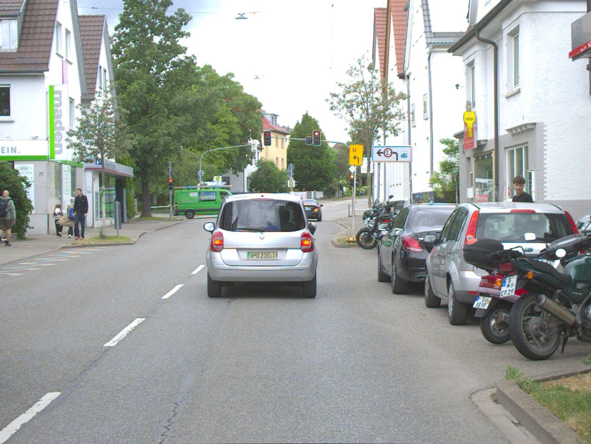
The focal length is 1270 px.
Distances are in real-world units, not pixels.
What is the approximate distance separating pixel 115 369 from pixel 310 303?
7.20m

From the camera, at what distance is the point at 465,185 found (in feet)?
158

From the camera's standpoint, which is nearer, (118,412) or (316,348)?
(118,412)

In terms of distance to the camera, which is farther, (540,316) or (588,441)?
(540,316)

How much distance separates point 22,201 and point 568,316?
3083cm

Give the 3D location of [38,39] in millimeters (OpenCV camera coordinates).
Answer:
(-10727, -7557, 52766)

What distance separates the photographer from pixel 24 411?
909 cm

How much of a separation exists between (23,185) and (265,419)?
122ft

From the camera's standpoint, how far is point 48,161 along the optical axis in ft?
171

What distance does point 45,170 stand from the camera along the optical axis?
171 ft

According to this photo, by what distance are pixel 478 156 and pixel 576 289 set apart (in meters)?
30.8

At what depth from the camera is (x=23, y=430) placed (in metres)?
8.33

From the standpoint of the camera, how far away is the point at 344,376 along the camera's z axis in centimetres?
1088

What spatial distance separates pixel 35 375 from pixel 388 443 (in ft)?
14.3

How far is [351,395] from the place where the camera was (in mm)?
9884

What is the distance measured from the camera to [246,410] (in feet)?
29.9

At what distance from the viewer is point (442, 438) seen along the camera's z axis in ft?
26.6

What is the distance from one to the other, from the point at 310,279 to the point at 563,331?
701cm

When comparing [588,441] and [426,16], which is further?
[426,16]

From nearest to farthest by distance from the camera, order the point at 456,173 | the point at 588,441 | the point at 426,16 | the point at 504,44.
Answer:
the point at 588,441
the point at 504,44
the point at 456,173
the point at 426,16

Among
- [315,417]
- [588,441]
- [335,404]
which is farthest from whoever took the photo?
[335,404]

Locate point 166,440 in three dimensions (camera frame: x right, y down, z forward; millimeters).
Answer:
(-812, 1357, 7939)

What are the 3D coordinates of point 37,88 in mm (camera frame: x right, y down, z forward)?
(-10624, -5467, 52179)
